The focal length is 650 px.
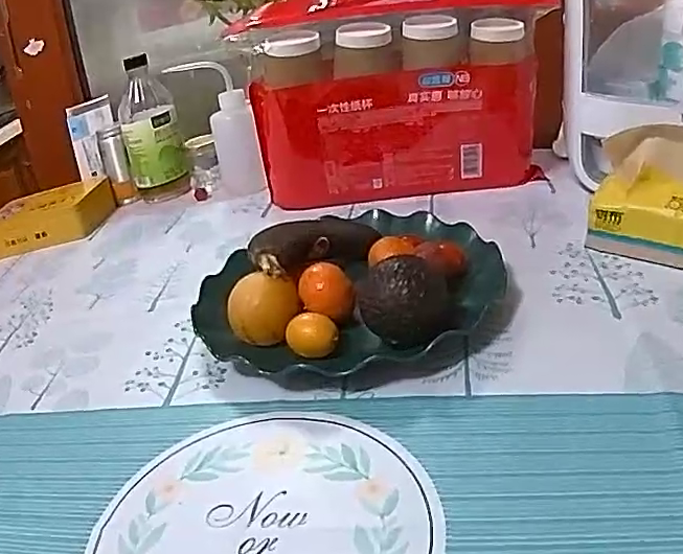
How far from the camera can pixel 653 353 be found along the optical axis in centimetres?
40.0

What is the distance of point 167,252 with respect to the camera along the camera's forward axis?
2.190ft

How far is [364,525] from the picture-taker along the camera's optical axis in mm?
311

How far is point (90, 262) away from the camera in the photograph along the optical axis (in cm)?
69.6

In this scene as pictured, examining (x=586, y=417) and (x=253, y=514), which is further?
(x=586, y=417)

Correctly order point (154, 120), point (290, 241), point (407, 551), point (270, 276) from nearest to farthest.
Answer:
point (407, 551) < point (270, 276) < point (290, 241) < point (154, 120)

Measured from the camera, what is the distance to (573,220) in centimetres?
59.9

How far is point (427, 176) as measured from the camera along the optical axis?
0.68m

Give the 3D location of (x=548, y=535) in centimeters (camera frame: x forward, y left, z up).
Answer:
(28.5, -10.2, -12.6)

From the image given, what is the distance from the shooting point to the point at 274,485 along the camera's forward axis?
0.35 metres

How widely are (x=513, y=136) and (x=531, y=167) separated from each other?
73 mm

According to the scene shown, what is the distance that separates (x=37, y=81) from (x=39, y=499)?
717 mm

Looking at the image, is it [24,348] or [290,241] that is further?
[24,348]

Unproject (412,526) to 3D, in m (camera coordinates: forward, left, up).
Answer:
(0.305, -0.035, -0.126)

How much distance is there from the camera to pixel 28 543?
1.108 feet

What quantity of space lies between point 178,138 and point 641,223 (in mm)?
572

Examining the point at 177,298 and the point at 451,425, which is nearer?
the point at 451,425

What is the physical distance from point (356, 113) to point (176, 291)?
24.5cm

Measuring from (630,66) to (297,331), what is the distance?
48.1 centimetres

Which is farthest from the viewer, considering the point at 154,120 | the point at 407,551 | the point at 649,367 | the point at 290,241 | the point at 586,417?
the point at 154,120

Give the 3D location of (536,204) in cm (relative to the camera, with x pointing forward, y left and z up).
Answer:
(64.0, -19.6, 8.1)

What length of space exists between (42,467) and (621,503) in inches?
14.65

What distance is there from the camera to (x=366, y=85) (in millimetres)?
618
